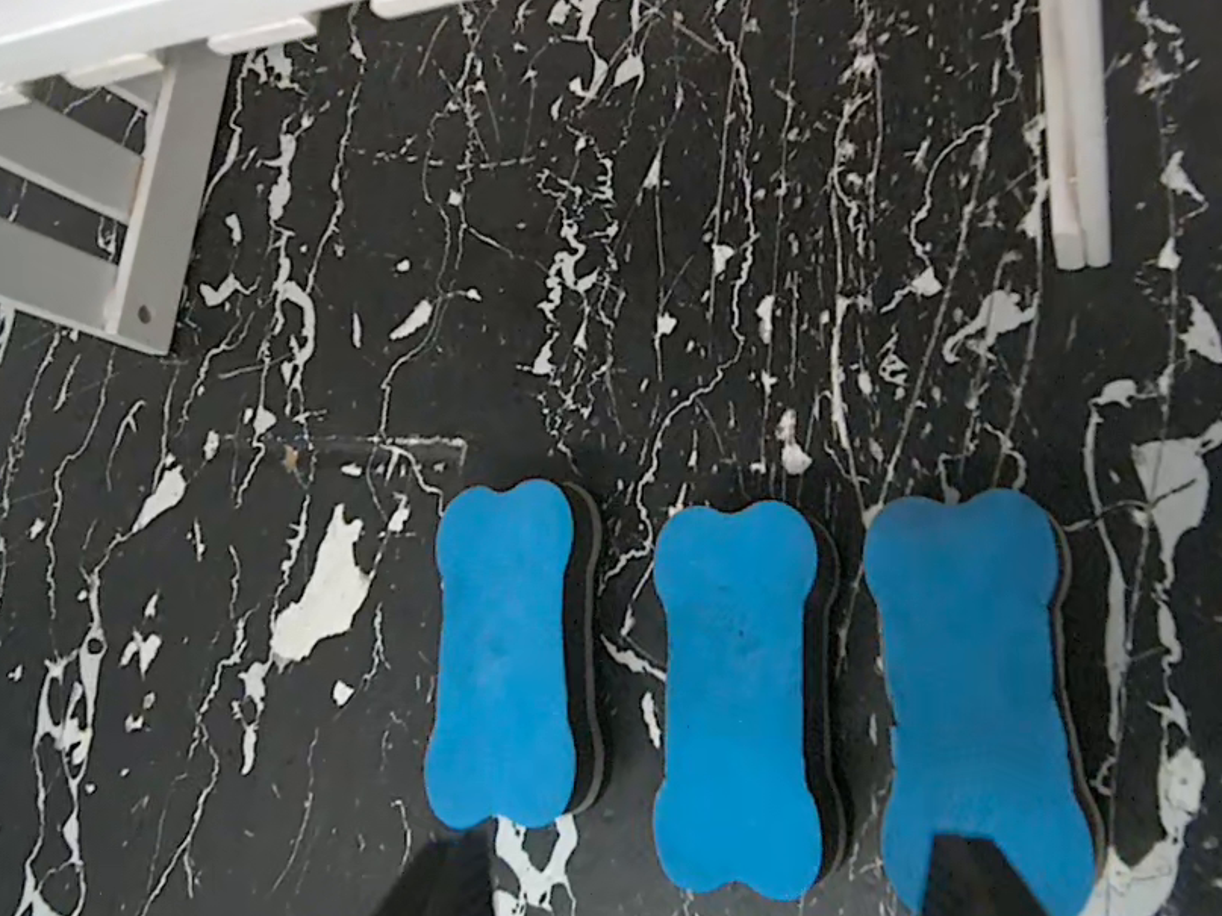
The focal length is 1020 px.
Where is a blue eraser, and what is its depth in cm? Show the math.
Location: (738, 565)
Endpoints: (666, 701), (820, 700)
Size in the image = sqrt((820 - 666)^2 + (701 - 700)^2) = 154 px
Physical size: about 3.3 cm
Depth = focal length * physical size / size in the image = 1020 * 3.3 / 154 = 21.9 cm
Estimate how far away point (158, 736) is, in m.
0.290
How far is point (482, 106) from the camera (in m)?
0.310
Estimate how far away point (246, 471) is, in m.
0.306
